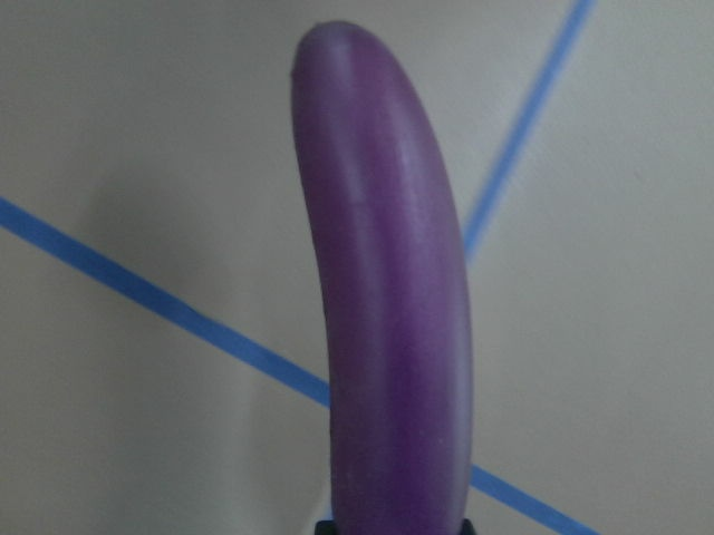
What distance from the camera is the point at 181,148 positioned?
0.223 meters

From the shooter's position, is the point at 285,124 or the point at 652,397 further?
the point at 652,397

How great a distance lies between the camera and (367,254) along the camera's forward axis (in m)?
0.106

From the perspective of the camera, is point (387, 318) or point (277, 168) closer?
point (387, 318)

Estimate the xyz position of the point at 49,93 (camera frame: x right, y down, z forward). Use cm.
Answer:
(-12.5, -7.2, 21.0)

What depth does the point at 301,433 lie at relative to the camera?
0.770 ft

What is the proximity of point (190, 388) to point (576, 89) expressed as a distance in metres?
0.248

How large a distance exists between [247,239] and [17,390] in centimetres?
10.9

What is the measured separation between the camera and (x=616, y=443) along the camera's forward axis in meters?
0.281

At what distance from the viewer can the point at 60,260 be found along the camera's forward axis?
210 millimetres

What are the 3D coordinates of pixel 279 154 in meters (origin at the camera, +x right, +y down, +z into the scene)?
(-0.035, -0.052, 0.235)

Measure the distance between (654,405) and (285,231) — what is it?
226 millimetres

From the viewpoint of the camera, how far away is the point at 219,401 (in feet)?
0.740

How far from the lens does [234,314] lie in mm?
228

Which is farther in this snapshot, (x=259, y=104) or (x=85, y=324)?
(x=259, y=104)

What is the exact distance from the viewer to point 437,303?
108 mm

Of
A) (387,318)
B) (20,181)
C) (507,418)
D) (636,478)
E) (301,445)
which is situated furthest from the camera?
(636,478)

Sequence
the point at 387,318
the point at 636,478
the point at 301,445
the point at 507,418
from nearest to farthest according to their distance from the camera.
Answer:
the point at 387,318 < the point at 301,445 < the point at 507,418 < the point at 636,478

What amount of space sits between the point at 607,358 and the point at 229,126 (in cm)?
22.8

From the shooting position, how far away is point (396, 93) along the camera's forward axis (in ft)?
0.363

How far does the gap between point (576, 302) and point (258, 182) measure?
6.95 inches

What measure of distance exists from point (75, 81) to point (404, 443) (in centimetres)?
19.9

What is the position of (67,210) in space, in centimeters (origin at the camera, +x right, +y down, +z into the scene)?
(-11.8, -2.4, 21.1)
